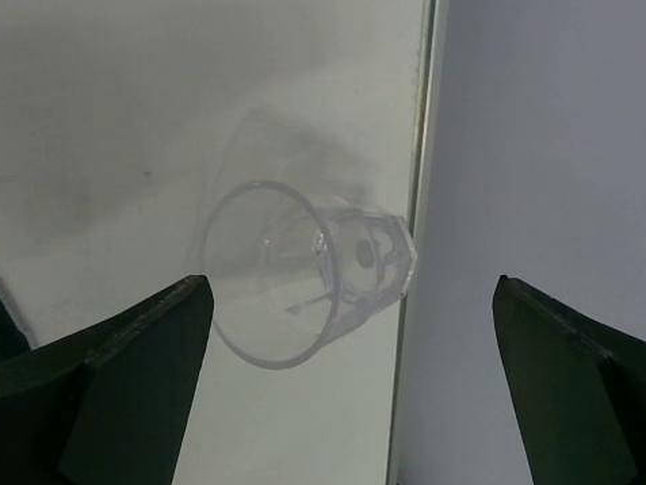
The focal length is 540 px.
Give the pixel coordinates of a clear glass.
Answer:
[299, 277]

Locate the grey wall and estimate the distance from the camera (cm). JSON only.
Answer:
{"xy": [625, 95], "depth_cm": 24.2}

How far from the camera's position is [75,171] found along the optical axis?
16.0 centimetres

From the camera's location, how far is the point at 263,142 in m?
0.201

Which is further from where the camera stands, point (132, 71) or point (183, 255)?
point (183, 255)

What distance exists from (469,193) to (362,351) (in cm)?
11.3

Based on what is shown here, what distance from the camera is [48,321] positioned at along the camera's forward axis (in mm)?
174

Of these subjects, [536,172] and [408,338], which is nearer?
[536,172]

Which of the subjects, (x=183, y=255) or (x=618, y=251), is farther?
(x=618, y=251)

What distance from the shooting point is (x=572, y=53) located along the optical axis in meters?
0.250

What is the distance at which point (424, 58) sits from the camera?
0.246m

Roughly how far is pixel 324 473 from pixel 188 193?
8.85 inches

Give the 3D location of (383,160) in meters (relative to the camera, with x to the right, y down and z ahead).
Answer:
(0.029, -0.039, 0.253)

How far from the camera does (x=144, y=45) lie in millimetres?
157

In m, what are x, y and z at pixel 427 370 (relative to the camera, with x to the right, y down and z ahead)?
(0.077, 0.093, 0.393)

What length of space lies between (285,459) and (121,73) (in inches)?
8.90

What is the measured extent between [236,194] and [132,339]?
10.8cm

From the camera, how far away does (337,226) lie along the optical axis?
0.819 feet

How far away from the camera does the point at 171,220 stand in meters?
0.189
